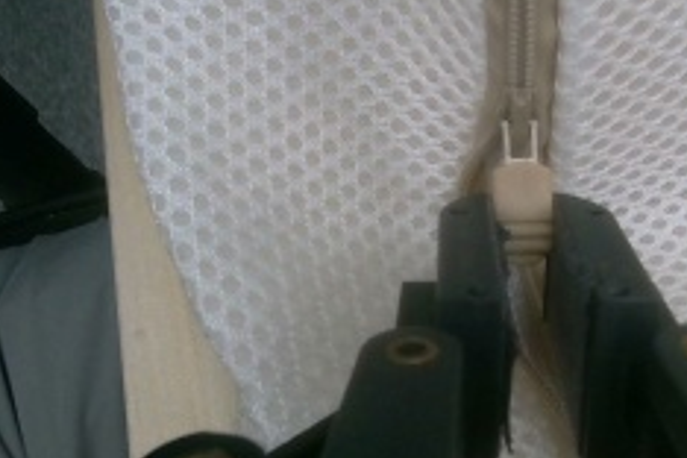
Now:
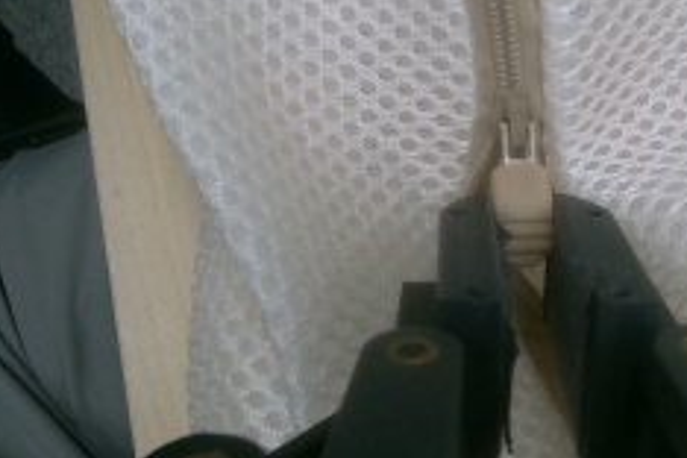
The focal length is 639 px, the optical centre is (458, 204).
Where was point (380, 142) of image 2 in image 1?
hidden
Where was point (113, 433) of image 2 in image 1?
out of view
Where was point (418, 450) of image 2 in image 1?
on the gripper
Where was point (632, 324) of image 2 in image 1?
on the gripper
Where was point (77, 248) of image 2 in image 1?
[92, 356]
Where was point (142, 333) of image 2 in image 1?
out of view
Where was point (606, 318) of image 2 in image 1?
on the gripper
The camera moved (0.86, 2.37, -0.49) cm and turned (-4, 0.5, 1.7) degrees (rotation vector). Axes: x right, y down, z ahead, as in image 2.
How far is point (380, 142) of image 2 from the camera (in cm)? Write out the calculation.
Match in image 1: hidden, so can't triangulate
Estimated depth ≈ 10.8 cm
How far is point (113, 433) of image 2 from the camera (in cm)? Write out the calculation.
Match in image 1: out of view, so can't triangulate
Estimated depth ≈ 19.8 cm
